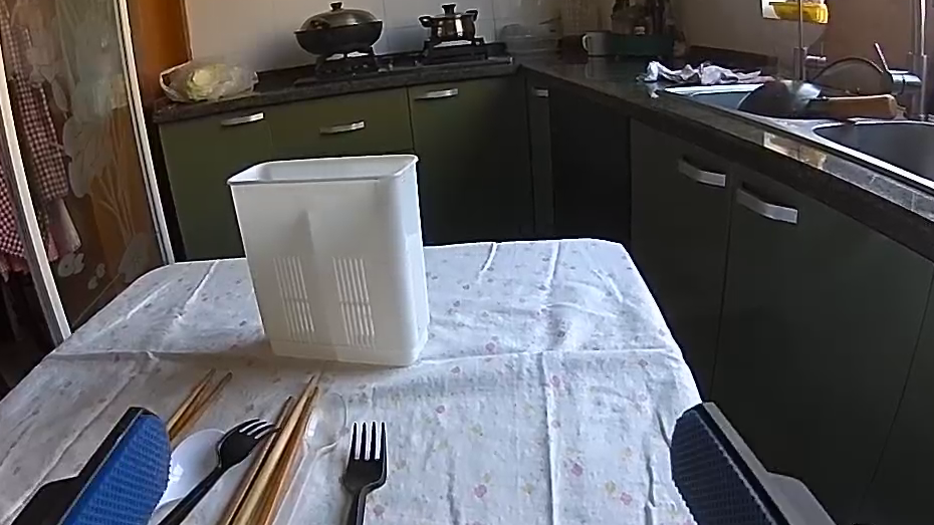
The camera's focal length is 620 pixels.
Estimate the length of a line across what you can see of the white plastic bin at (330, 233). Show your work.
Real span ≈ 16.7 cm
Opposite edges: (321, 158), (338, 360)
Span in the image = sqrt((338 - 321)^2 + (360 - 158)^2) = 203 px
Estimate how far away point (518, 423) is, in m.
0.406
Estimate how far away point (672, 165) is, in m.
1.014
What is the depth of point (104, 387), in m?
0.495
